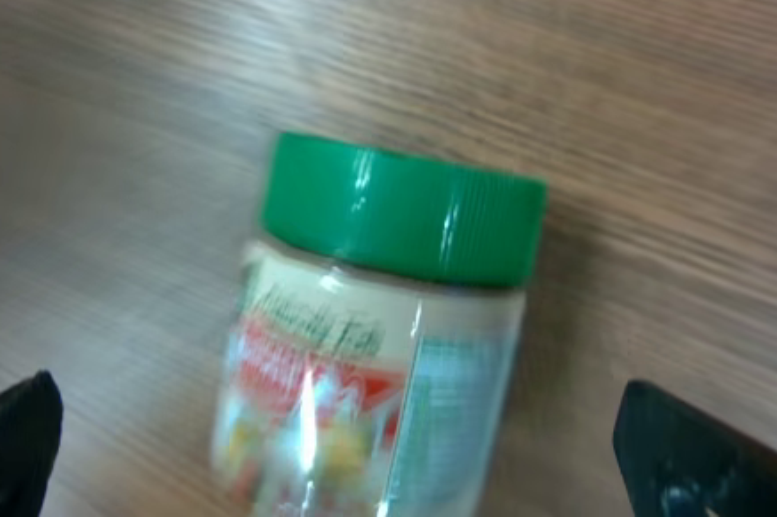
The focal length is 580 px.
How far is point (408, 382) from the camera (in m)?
0.12
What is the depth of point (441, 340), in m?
0.12
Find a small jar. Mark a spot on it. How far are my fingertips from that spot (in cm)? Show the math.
Where the fingertips would meet: at (336, 406), depth ≈ 9.5 cm
Small jar: at (388, 260), depth ≈ 11.7 cm
Ahead = object depth - fingertip depth = 11.7 - 9.5 = 2.2 cm
Right of the fingertips ≈ 1.0 cm
Down from the fingertips ≈ -2.2 cm
Distance = √(ahead² + right² + down²) = √(2.2² + 1.0² + (-2.2)²) = 3.3 cm
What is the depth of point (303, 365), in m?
0.12
